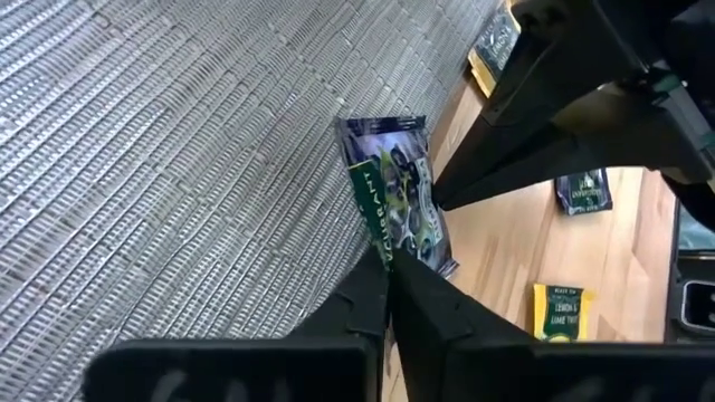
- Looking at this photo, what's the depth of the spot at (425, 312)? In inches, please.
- 2.7 inches
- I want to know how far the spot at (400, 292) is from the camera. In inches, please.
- 3.3 inches
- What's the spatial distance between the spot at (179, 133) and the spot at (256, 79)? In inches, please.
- 1.1 inches
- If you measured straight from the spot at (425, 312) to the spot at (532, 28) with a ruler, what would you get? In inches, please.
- 3.9 inches
